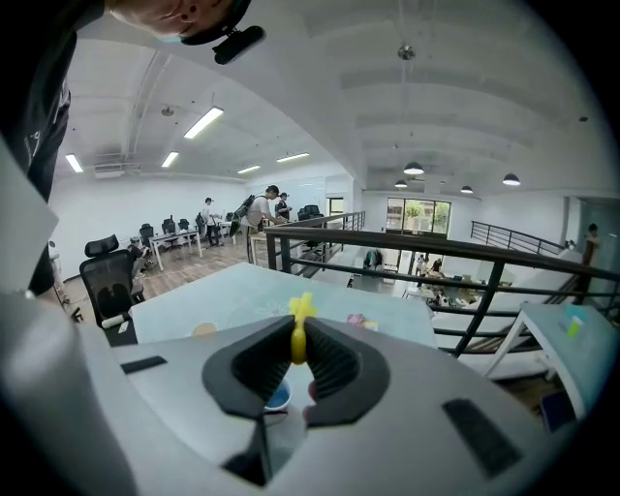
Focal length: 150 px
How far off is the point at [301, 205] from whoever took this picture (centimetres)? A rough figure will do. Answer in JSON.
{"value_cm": 543}

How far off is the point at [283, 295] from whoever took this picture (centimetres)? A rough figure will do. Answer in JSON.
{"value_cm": 67}

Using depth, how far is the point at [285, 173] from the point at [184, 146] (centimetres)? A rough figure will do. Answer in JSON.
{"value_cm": 367}

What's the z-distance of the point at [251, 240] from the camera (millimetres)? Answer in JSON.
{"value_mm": 2269}

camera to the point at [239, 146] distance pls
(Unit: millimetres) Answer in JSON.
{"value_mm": 4135}

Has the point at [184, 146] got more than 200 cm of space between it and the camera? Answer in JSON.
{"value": true}

